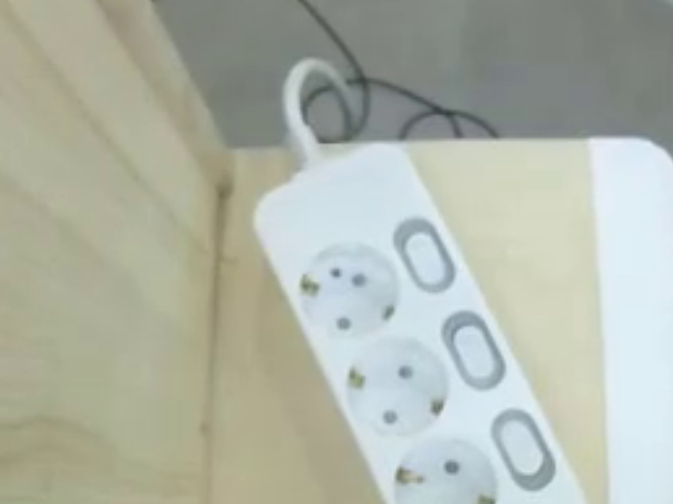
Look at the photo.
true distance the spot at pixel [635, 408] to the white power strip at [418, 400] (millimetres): 96
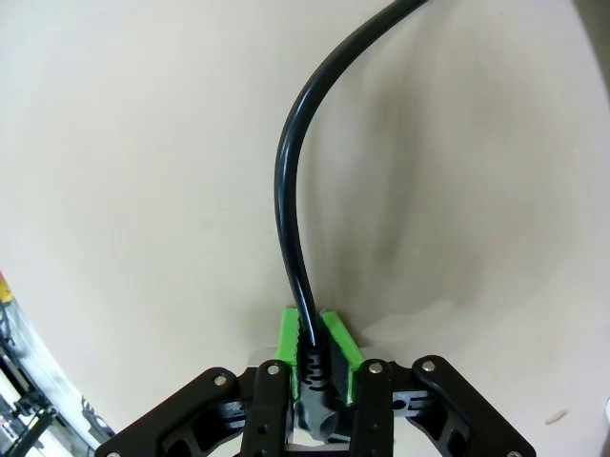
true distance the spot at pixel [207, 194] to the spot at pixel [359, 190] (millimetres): 65
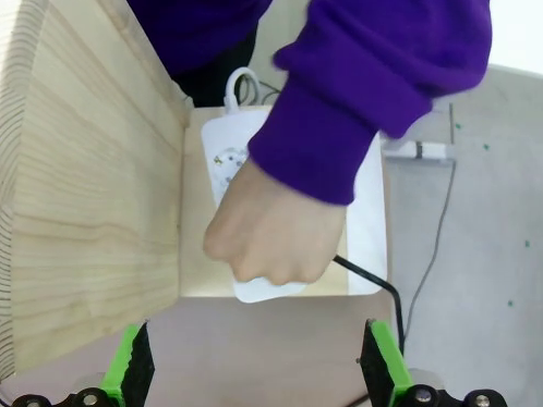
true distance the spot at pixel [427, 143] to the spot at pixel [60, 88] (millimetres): 1369
